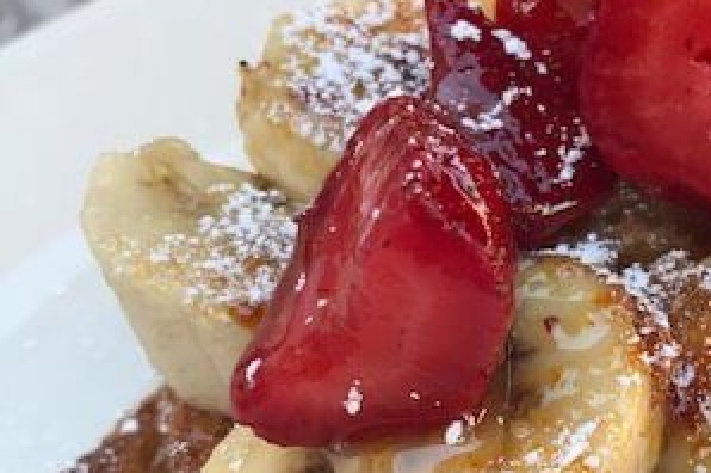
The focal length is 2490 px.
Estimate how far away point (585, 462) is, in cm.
25.9
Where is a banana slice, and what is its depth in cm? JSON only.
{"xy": [530, 433], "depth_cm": 26.3}
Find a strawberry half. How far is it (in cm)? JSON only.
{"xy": [385, 292], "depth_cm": 25.6}
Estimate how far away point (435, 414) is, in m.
0.262
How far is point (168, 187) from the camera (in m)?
0.300
